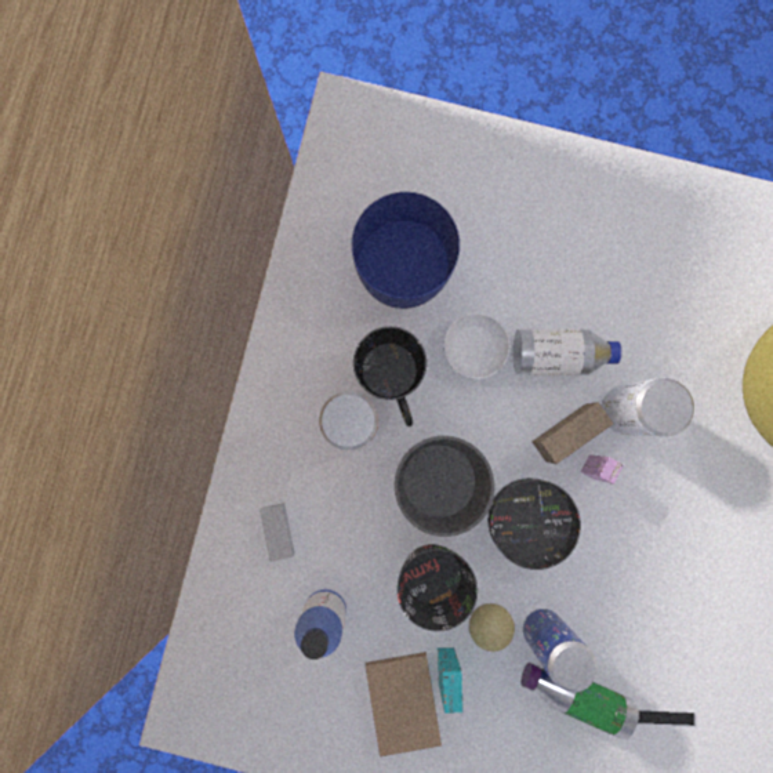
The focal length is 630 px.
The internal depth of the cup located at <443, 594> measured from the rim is 80 mm.
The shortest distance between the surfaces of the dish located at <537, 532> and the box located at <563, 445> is 22 mm.
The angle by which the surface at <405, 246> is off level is 0°.
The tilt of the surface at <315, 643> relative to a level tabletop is 0°.
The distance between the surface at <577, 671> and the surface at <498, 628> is 107 mm.
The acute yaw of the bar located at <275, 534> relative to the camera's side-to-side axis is 78°.
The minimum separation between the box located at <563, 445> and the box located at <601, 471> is 24 mm.
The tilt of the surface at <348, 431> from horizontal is 0°.
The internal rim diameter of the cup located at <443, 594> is 90 mm.
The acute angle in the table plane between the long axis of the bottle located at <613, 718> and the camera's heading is 70°.
